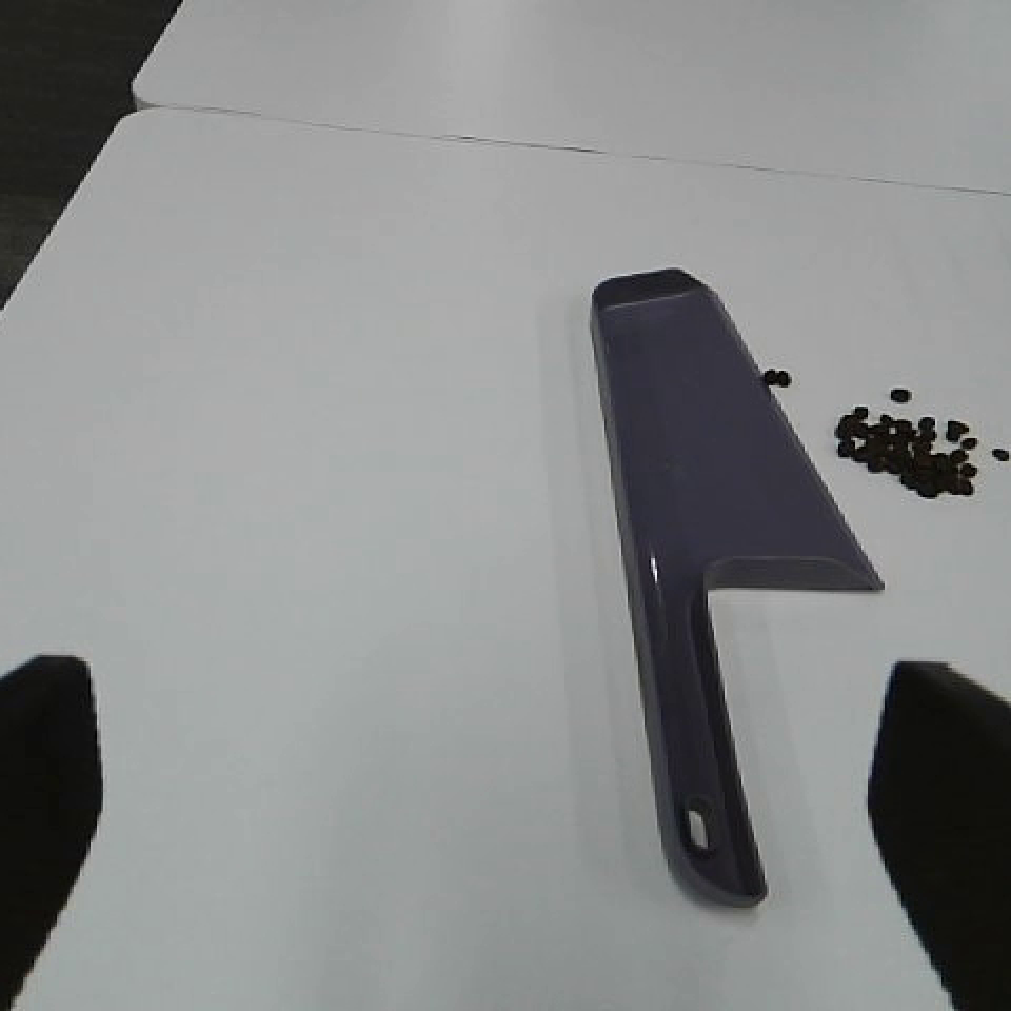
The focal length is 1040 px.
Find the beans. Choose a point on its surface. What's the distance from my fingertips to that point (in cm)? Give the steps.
Where the fingertips would meet: pixel (492, 732), depth ≈ 12.1 cm
Beans: pixel (906, 449), depth ≈ 48.8 cm
Forward = object depth - fingertip depth = 48.8 - 12.1 = 36.7 cm
Right of the fingertips ≈ 19.3 cm
Down from the fingertips ≈ -3.6 cm
Distance = √(forward² + right² + down²) = √(36.7² + 19.3² + (-3.6)²) = 41.6 cm
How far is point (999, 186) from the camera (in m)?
0.646
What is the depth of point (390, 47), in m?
0.712
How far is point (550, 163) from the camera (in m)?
0.631
